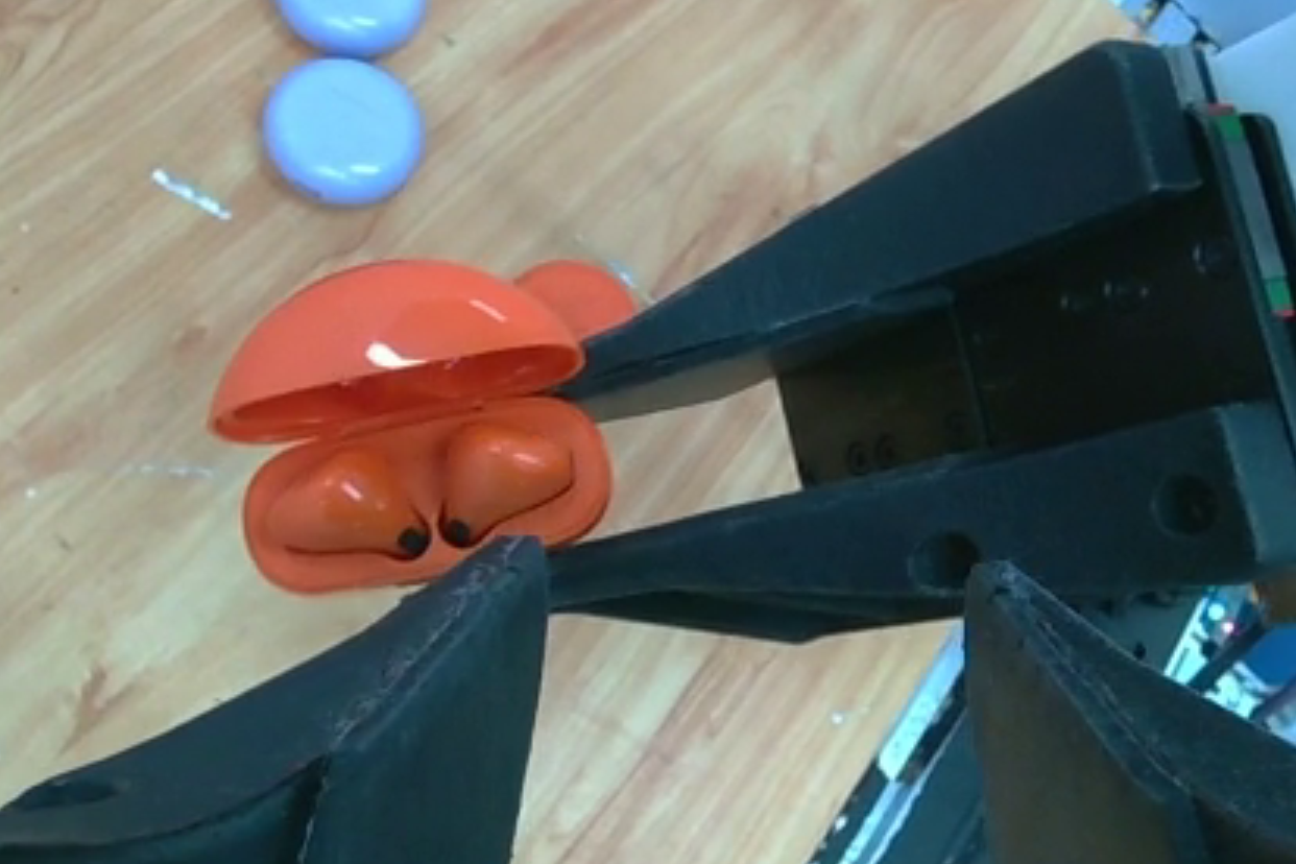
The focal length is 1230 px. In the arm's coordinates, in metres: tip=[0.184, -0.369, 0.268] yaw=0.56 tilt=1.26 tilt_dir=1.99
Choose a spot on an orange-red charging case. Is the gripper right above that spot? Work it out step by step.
Orange-red charging case: pixel (396, 355)
Going straight down, the gripper lands at: (675, 611)
Offset right in the image ≈ -0.044 m
Offset up in the image ≈ 0.023 m
Image right, in the arm's axes = (cos(yaw), sin(yaw)) = (cos(0.56), sin(0.56)) = (0.847, 0.531)
Image up, in the arm's axes = (-sin(yaw), cos(yaw)) = (-0.531, 0.847)
Move = offset right × image right + offset up × image up = -0.044 × (0.847, 0.531) + 0.023 × (-0.531, 0.847) = (-0.049, -0.004) m
New position = tip + move = (0.184, -0.369) + (-0.049, -0.004) = (0.135, -0.373) m
Length of the move = √((-0.049)² + (-0.004)²) = 0.049 m
Lined up (within 0.02 m)? 0.049 ≥ 0.02, so no
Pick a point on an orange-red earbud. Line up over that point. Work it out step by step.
Orange-red earbud: pixel (505, 471)
Going straight down, the gripper lands at: (675, 611)
Offset right in the image ≈ -0.027 m
Offset up in the image ≈ 0.013 m
Image right, in the arm's axes = (cos(yaw), sin(yaw)) = (cos(0.56), sin(0.56)) = (0.847, 0.531)
Image up, in the arm's axes = (-sin(yaw), cos(yaw)) = (-0.531, 0.847)
Move = offset right × image right + offset up × image up = -0.027 × (0.847, 0.531) + 0.013 × (-0.531, 0.847) = (-0.030, -0.003) m
New position = tip + move = (0.184, -0.369) + (-0.030, -0.003) = (0.154, -0.372) m
Length of the move = √((-0.030)² + (-0.003)²) = 0.030 m
Lined up already (within 0.02 m)? 0.030 ≥ 0.02, so no
